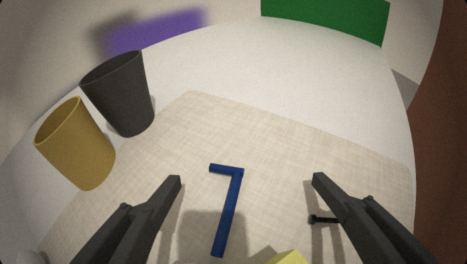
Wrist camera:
### The cup at pixel (121, 93) — how much sideways and how much up or down to line up?
[1] left by 12.8cm; up by 7.1cm
[2] right by 12.8cm; up by 7.1cm
[3] right by 12.8cm; down by 7.1cm
[4] left by 12.8cm; down by 7.1cm
[1]

### Out of the mug at pixel (75, 144) and the hex key, which is closer to the end effector?
[1] the hex key
[2] the mug
[1]

### Operator question: is the bolt to the gripper's left in this view?
[1] No
[2] Yes
[1]

### What would it take, sideways and vertically, for the arm to point at pixel (336, 56)?
[1] left by 27.4cm; down by 18.6cm
[2] right by 27.4cm; down by 18.6cm
[3] left by 27.4cm; up by 18.6cm
[4] right by 27.4cm; up by 18.6cm
[4]

### Looking at the image, how far left or right of the fingertips is pixel (140, 137)?
[1] left by 13.0cm
[2] right by 13.0cm
[1]

